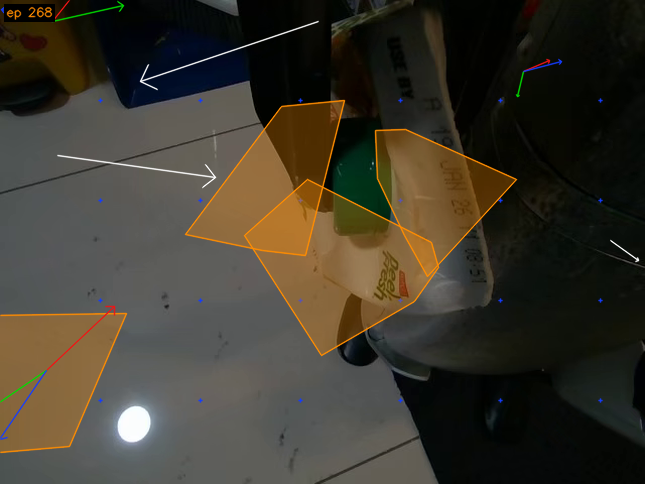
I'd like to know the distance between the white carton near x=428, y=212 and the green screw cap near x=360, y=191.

About 1.4 cm.

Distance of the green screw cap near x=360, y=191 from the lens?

About 8.4 cm.

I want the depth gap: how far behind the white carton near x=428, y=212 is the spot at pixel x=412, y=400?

About 50.0 cm.

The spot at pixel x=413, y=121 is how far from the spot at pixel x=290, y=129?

About 2.2 cm.

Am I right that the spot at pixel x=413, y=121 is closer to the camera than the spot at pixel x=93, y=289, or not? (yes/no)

Yes.

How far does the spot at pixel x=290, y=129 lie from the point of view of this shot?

About 7.5 cm.

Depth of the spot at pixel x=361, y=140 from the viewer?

About 8.3 cm.

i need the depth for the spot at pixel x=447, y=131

About 7.2 cm.

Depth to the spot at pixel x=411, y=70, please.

About 6.9 cm.

